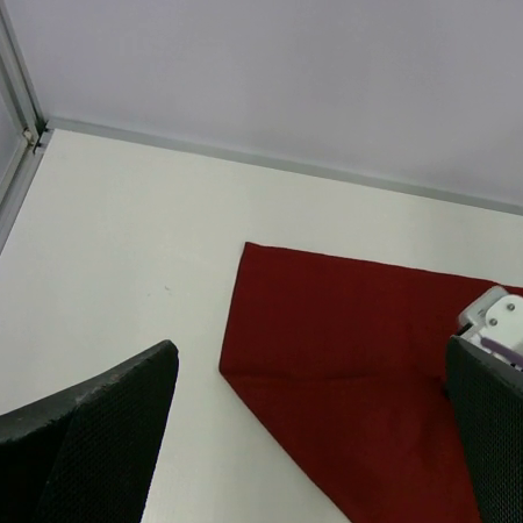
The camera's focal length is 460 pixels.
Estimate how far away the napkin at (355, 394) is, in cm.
58.3
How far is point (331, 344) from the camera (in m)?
0.58
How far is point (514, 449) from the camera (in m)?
0.10
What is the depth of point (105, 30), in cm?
53.6
